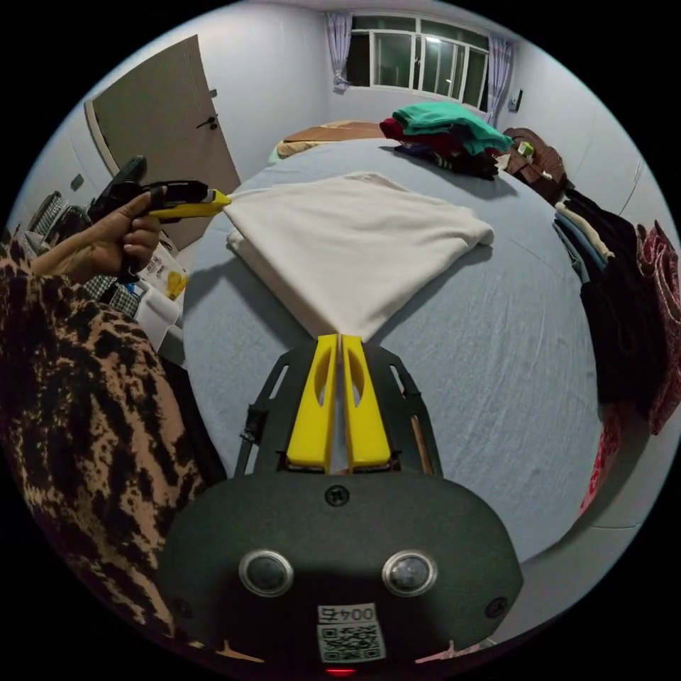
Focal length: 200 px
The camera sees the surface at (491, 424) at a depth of 187 mm.
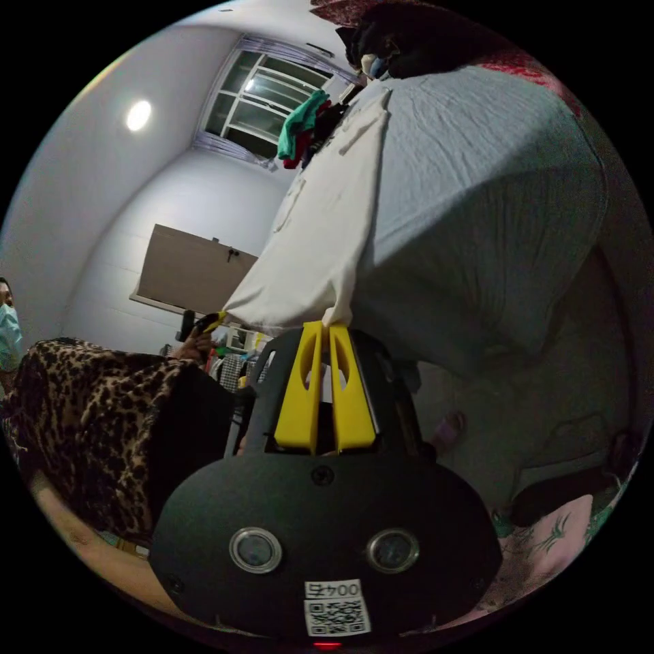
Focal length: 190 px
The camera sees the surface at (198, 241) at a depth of 1946 mm.
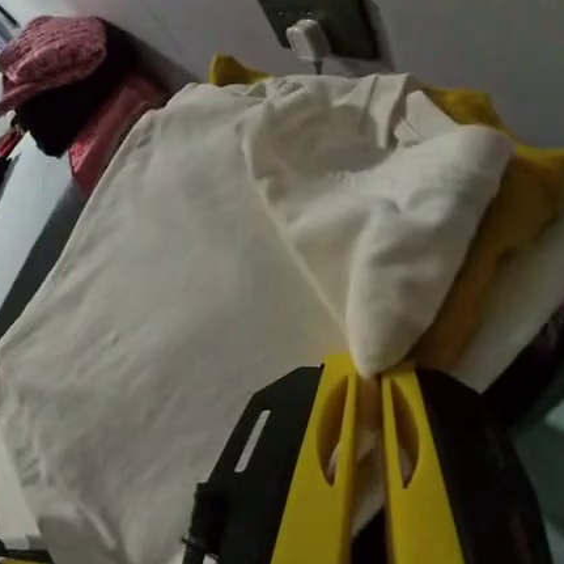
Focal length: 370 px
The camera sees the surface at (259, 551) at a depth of 57 mm.
